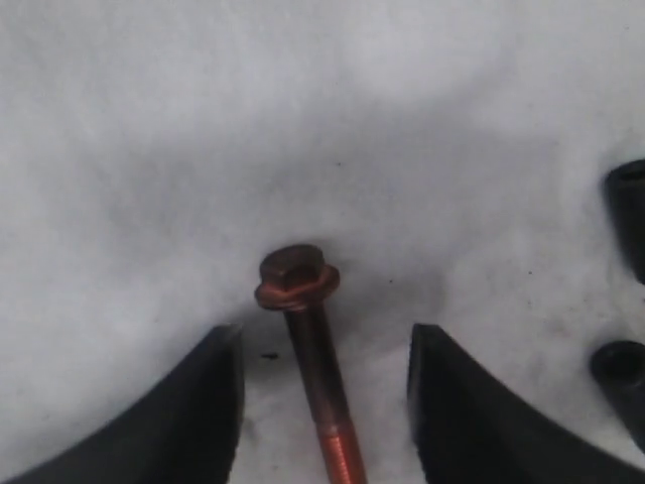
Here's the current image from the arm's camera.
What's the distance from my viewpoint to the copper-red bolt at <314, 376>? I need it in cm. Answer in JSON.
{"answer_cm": 12.4}
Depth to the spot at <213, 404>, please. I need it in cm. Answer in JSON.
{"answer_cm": 8.9}
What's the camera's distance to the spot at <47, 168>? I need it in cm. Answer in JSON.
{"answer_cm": 11.1}
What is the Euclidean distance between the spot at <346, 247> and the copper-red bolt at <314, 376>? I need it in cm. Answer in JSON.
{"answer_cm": 3.3}
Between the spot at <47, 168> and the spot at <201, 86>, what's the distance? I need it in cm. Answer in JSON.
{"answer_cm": 3.8}
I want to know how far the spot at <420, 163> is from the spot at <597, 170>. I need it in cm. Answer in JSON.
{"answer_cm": 5.5}
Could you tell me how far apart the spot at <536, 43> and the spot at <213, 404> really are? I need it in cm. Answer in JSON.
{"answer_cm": 12.0}
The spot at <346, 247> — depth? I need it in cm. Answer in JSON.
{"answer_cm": 13.1}
